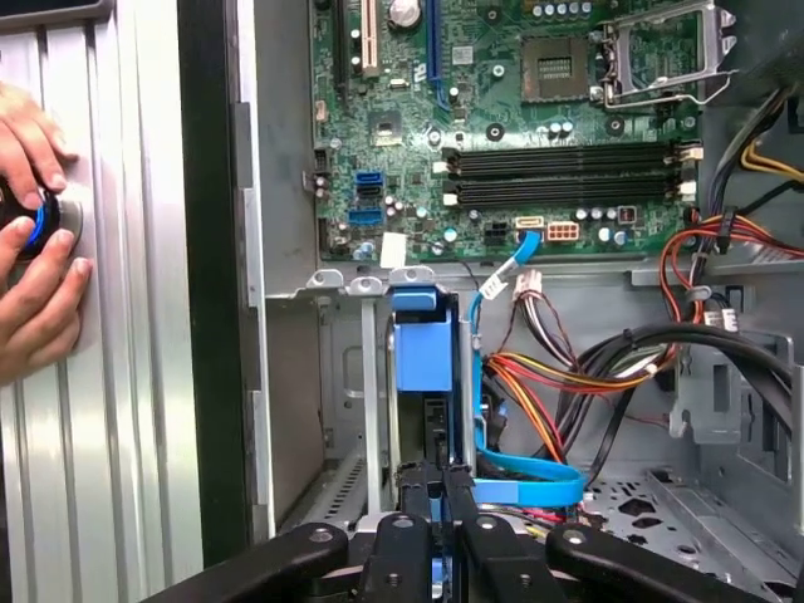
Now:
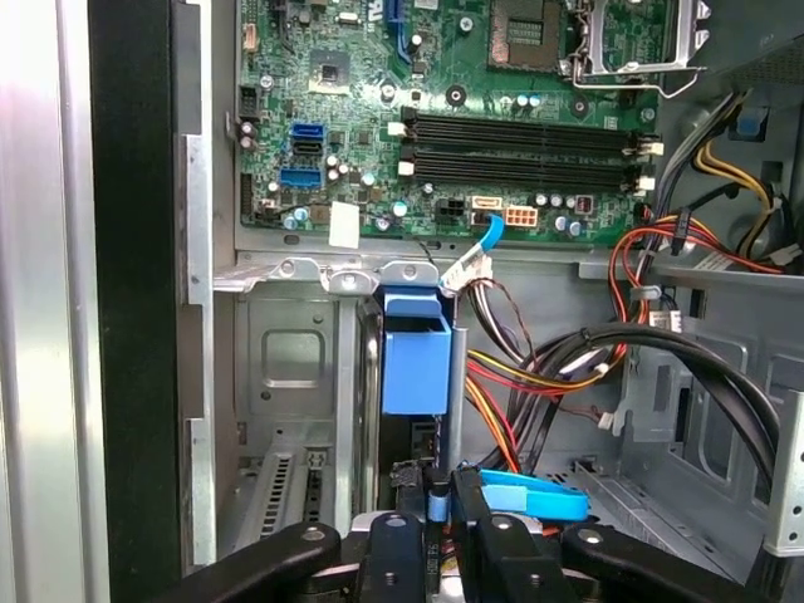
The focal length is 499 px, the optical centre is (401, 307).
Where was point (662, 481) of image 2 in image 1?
[736, 488]
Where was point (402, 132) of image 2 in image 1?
[445, 169]
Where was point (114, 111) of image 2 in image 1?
[197, 178]
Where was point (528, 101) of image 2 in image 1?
[561, 127]
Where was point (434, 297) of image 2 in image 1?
[432, 293]
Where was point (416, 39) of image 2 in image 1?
[453, 91]
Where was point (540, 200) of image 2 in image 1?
[581, 214]
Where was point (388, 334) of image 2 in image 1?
[397, 325]
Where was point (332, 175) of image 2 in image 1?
[390, 212]
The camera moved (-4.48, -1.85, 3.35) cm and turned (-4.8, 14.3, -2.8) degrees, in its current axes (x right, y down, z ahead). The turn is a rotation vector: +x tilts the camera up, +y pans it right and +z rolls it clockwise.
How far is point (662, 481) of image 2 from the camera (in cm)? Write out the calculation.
In image 1: (736, 488)
Lens distortion: small
Without the rotation = (736, 488) rotated by (4.8, -14.3, 2.8) degrees = (566, 435)
Shift in x = 566 - 662 = -96 px
Pixels from centre = 566 - 401 = 165 px
Depth = (focal length · move right - pixels from centre · move ahead) / shift = (499 · (-4.48) - 165 · 3.35) / (-96) = (-2235.52 - 552.75) / (-96) = -2788.27 / (-96) = 29.0 cm
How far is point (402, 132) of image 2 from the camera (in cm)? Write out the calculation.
In image 1: (445, 169)
Lens distortion: small
Without the rotation = (445, 169) rotated by (4.8, -14.3, 2.8) degrees = (327, 121)
Shift in x = 327 - 402 = -75 px
Pixels from centre = 327 - 401 = -74 px
Depth = (focal length · move right - pixels from centre · move ahead) / shift = (499 · (-4.48) - (-74) · 3.35) / (-75) = (-2235.52 - (-247.9)) / (-75) = -1987.62 / (-75) = 26.5 cm
